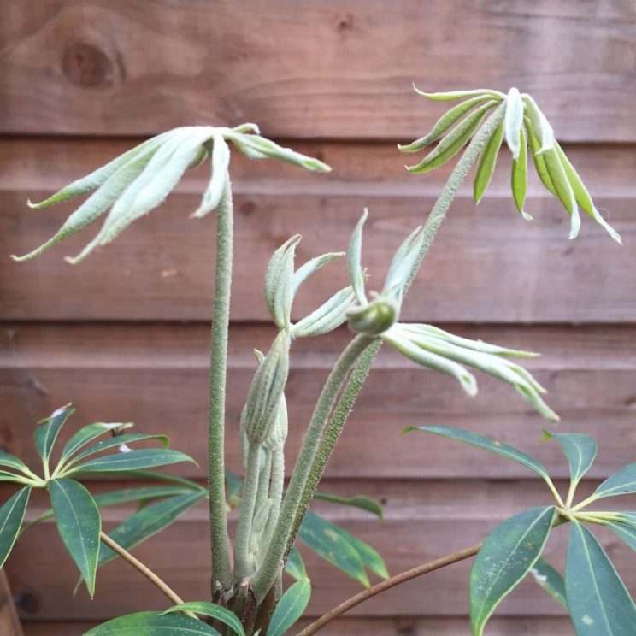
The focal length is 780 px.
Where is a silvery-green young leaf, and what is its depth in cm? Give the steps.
Pixel: (584, 194)
Edges: (554, 143), (620, 243)
Span in pixels = sqrt((620 - 554)^2 + (243 - 143)^2) = 120 px
Real span: about 5.5 cm
Distance from the camera = focal length * real span / span in pixels = 780 * 5.5 / 120 = 35.8 cm
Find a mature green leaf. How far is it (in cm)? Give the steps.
Pixel: (486, 446)
Edges: (408, 427), (546, 470)
Span in pixels = sqrt((546 - 408)^2 + (470 - 427)^2) = 145 px
Real span: about 7.5 cm
Distance from the camera = focal length * real span / span in pixels = 780 * 7.5 / 145 = 40.3 cm
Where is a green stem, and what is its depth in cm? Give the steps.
Pixel: (371, 354)
Edges: (285, 552), (501, 104)
Span in pixels = sqrt((501 - 285)^2 + (552 - 104)^2) = 497 px
Real span: about 21.4 cm
Distance from the camera = focal length * real span / span in pixels = 780 * 21.4 / 497 = 33.6 cm
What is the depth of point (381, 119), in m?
0.566
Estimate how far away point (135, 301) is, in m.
0.600
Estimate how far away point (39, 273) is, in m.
0.587
